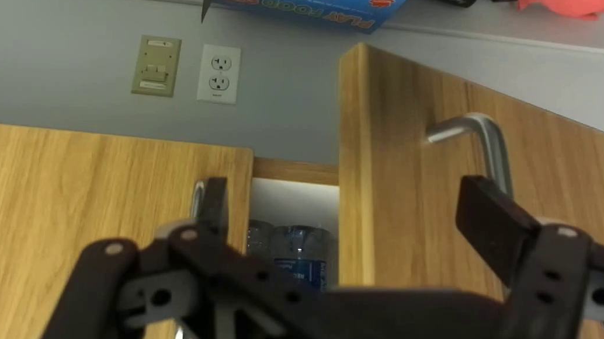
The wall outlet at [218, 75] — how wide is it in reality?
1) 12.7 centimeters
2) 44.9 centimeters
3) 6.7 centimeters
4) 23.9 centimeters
3)
